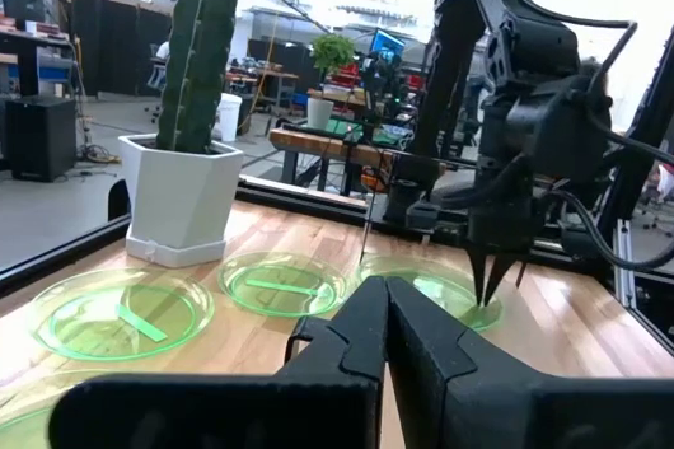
If the next step is grabbing the white potted cactus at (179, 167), which way, right or left in the camera image, should the gripper head?

Left.

Would the white potted cactus be cut away before the middle if you cropped the photo bit by bit from its left side?

Yes.

